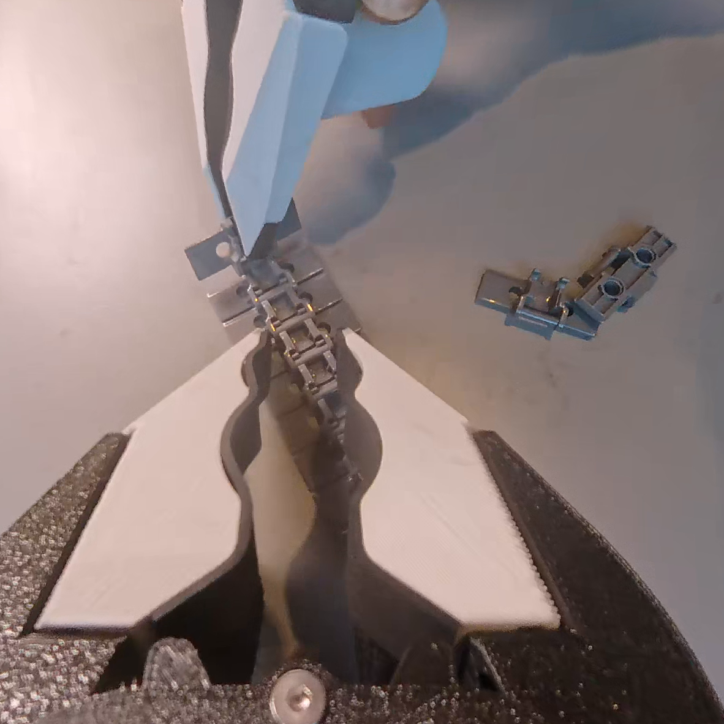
> How far is the spot at pixel x=527, y=356 from where the picture was taken (cm)?
About 16.2 cm
> whats closer to the camera the spot at pixel x=723, y=566 or the spot at pixel x=214, y=453
The spot at pixel x=214, y=453
> What is the distance between the camera and the spot at pixel x=34, y=52 (cm)?
About 18.4 cm
> how far away is the spot at pixel x=536, y=210 from the camera in this shot
(in cm)
About 17.9 cm
> What is the distance between the camera and the spot at pixel x=32, y=257 (cm)?
About 15.8 cm
> Along the viewing direction, how far away is the spot at pixel x=207, y=429 (cm)?
About 9.3 cm
> Please estimate how far the spot at pixel x=527, y=356 lies from the spot at pixel x=536, y=210. (in cm)
About 5.3 cm
